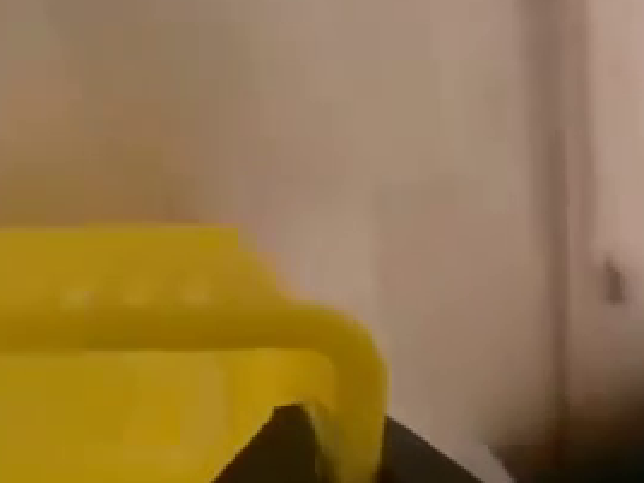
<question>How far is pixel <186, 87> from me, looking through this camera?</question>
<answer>14.2 cm</answer>
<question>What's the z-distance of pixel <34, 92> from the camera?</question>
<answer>13.4 cm</answer>
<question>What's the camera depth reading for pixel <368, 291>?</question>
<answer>17.4 cm</answer>
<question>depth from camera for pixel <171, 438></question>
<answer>15.7 cm</answer>
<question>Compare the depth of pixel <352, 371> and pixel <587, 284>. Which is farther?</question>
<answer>pixel <587, 284></answer>
